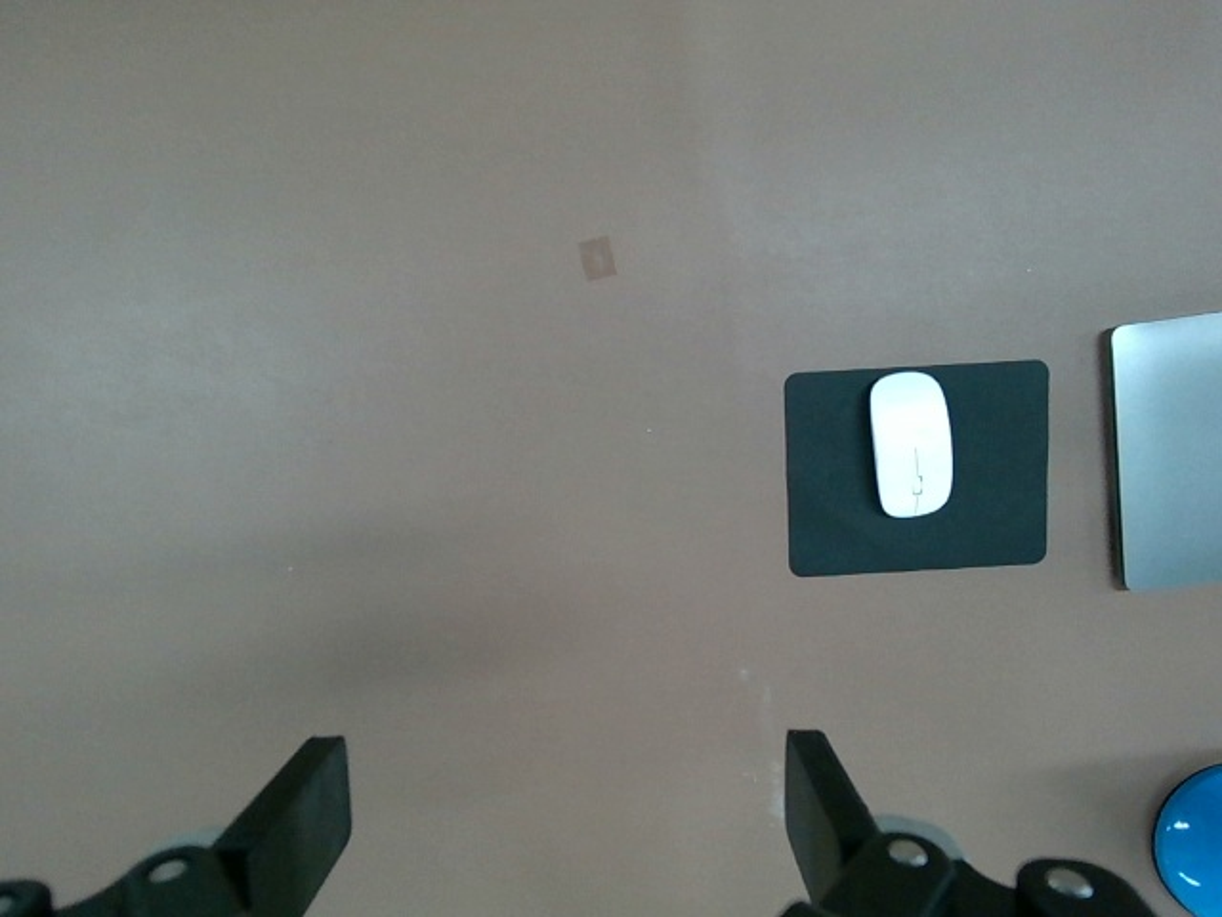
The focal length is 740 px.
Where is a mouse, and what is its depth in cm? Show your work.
Position in the image: (909, 419)
Opposite edges: (905, 371), (919, 515)
Size in the image = √((919 - 905)² + (515 - 371)²) = 145 px
Real size ≈ 11.2 cm
Distance = focal length × real size / size in the image = 740 × 11.2 / 145 = 57.2 cm
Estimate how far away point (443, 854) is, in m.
0.617
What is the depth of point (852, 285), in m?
0.560
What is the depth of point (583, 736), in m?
0.604
